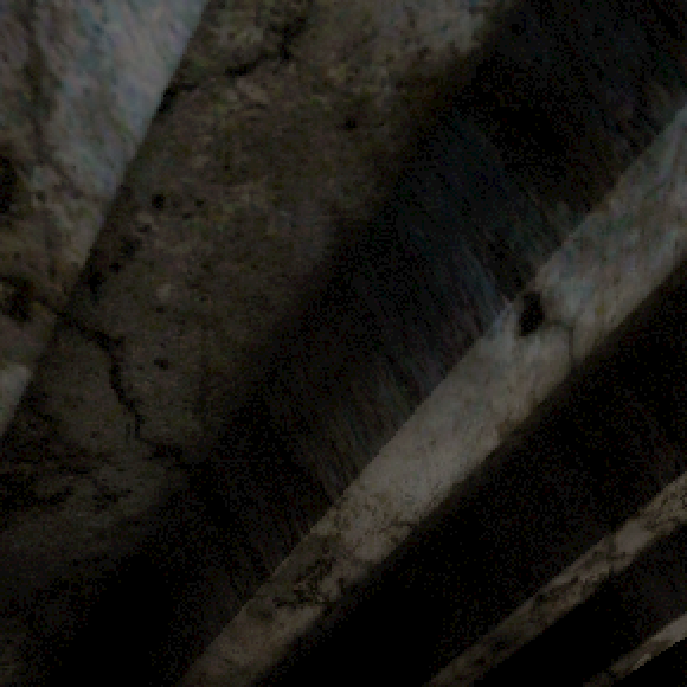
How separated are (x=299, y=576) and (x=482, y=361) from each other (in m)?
0.36

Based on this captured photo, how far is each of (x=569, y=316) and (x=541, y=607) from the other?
0.68 metres

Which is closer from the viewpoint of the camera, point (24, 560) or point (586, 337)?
point (586, 337)

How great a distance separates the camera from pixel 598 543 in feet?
3.80

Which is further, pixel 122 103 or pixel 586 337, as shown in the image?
pixel 586 337

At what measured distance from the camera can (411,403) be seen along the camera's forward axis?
30.9 inches

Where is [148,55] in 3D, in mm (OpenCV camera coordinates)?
(-117, -162, 474)

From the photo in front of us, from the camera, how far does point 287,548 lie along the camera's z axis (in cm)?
87

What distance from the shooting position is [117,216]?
71 cm

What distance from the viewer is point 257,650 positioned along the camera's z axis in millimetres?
999

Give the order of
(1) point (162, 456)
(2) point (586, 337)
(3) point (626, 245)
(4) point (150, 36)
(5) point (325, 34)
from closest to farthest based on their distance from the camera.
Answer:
(4) point (150, 36)
(5) point (325, 34)
(3) point (626, 245)
(2) point (586, 337)
(1) point (162, 456)

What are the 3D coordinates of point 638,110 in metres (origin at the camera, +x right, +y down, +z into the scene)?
(0.23, -0.18, 0.68)

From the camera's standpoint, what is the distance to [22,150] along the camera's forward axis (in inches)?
18.7

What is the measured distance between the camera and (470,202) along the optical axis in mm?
762

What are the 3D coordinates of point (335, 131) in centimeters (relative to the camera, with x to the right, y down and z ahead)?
(-1, -19, 75)

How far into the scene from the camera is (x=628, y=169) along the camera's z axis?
68 centimetres

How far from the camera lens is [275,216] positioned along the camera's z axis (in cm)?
78

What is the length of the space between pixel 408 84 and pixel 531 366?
0.96ft

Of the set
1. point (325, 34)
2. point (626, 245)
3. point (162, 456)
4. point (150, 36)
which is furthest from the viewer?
point (162, 456)

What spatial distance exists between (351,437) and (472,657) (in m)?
0.70

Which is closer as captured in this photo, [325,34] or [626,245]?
[325,34]

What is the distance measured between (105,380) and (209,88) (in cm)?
32

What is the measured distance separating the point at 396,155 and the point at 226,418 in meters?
0.36
